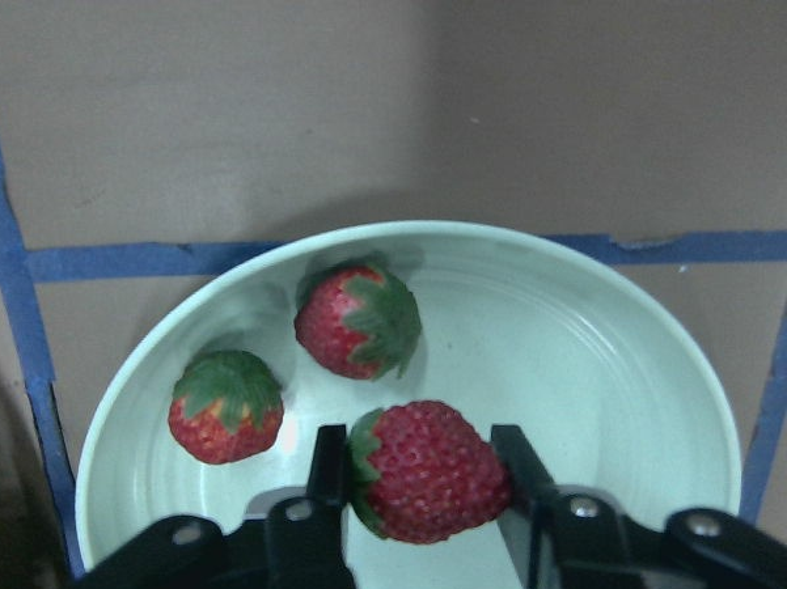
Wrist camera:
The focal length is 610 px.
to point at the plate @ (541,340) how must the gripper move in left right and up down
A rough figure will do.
right: 4 cm, up: 3 cm
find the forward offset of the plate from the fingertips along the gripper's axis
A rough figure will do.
roughly 3 cm
